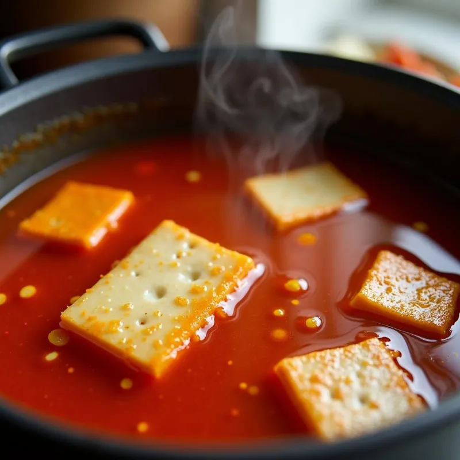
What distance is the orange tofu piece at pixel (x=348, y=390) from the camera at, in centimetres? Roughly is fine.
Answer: Looks like 27 centimetres.
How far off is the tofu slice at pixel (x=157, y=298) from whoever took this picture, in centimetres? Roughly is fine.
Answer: I'd estimate 30 centimetres.
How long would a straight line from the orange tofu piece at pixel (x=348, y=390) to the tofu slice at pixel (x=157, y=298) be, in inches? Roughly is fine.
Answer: I get 3 inches.
